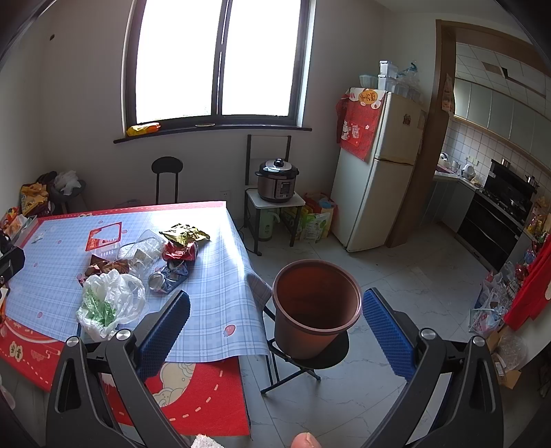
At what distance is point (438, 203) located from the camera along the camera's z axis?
7.337ft

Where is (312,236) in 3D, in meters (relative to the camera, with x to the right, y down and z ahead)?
(0.342, 0.068, 1.882)

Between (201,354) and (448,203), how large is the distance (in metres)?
3.395

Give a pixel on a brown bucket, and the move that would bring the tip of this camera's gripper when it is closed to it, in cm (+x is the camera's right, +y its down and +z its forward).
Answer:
(315, 303), offset (14.5, 22.7, 58.3)

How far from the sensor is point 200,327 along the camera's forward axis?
1.343ft

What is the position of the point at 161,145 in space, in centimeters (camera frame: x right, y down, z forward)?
(-83.8, -62.1, 132.6)

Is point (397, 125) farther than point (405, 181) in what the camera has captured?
No

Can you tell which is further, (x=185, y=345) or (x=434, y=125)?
(x=434, y=125)

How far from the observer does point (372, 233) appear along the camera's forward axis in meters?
1.756

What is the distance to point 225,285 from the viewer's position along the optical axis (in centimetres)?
49.0

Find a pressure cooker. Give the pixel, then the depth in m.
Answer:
[277, 181], 1.429 m

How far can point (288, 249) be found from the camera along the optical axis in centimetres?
180.5

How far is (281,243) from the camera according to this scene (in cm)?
186.2

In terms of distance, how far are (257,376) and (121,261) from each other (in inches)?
35.09

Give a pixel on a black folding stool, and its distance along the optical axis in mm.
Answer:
(310,358), 646 mm

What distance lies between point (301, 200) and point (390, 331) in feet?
5.186

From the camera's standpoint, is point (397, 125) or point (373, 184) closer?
point (397, 125)

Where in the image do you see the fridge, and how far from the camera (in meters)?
(377, 165), 1.346 meters

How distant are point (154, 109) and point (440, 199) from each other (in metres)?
3.398

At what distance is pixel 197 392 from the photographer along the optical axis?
0.289 m

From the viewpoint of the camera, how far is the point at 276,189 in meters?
1.460
